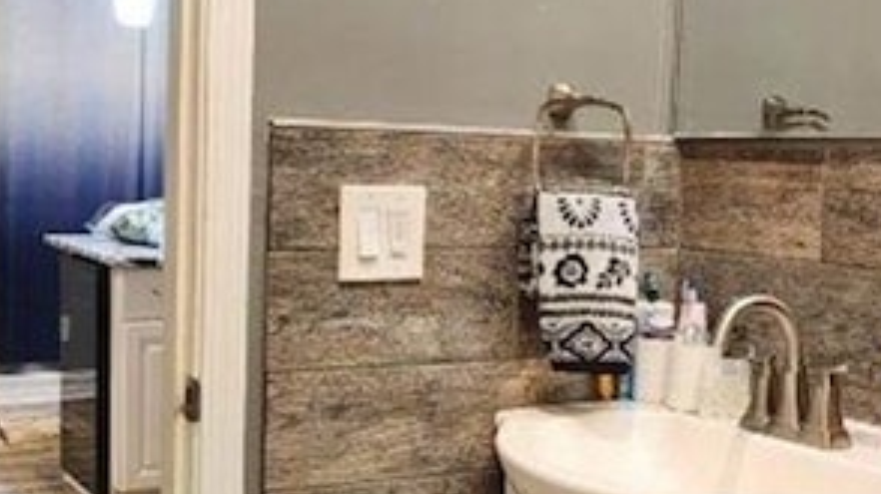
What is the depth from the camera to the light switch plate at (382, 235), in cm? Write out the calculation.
Edge pixels: (382, 184), (382, 286)
Real size across the line of sight ≈ 13.8 cm
Size in the image = 286 - 184 = 102 px
Focal length ≈ 1290 px
Distance from the camera = focal length × real size / size in the image = 1290 × 13.8 / 102 = 174.5 cm
